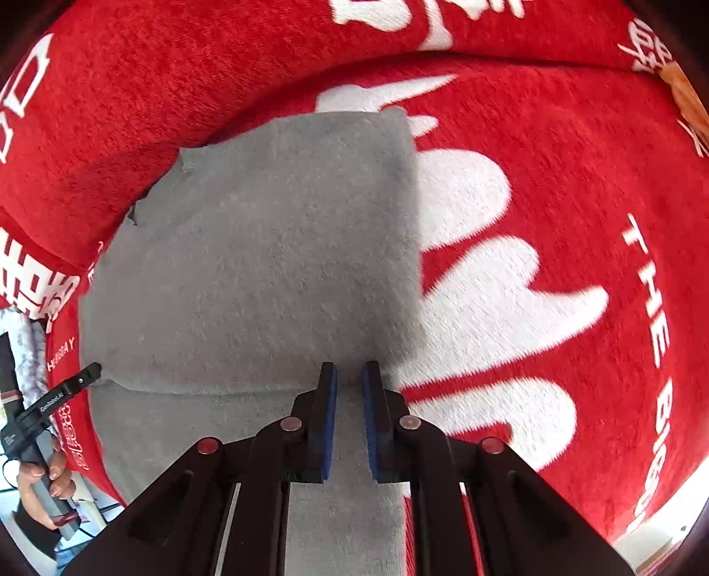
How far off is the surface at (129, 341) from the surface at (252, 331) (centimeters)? Approx. 15.3 centimeters.
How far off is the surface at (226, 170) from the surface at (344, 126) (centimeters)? Approx. 10.6 centimeters.
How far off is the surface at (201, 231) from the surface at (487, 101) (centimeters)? Approx. 22.9 centimeters.
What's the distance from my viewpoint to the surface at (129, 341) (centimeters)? Approx. 18.7 centimeters.
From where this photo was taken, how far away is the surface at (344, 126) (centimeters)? Approx. 15.3 centimeters.
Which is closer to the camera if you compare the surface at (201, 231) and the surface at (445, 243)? The surface at (445, 243).
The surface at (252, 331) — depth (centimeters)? Approx. 14.4 centimeters.
